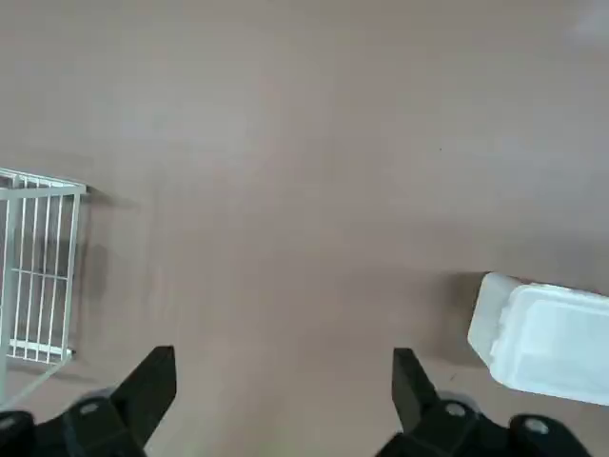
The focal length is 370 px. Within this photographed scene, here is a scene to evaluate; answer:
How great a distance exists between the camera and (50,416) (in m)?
0.675

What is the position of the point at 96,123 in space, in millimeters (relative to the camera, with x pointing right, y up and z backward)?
(-339, 179, -592)

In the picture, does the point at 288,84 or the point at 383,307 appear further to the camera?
the point at 383,307

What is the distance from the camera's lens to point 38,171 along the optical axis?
605 millimetres

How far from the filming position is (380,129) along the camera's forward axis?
587mm

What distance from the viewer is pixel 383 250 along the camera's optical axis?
61.7cm

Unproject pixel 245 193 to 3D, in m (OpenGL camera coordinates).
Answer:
(-0.100, 0.066, -0.606)

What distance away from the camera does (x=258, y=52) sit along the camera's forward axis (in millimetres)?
572

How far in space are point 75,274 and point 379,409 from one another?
0.584 metres

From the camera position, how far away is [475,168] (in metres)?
0.594

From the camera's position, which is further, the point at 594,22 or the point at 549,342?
the point at 549,342

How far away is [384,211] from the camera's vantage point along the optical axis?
607 mm

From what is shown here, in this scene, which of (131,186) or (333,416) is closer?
(131,186)

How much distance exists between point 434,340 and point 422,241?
0.177 metres

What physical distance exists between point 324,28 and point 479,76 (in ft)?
0.829

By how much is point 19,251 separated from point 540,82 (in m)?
0.894

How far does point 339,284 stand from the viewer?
0.627 meters
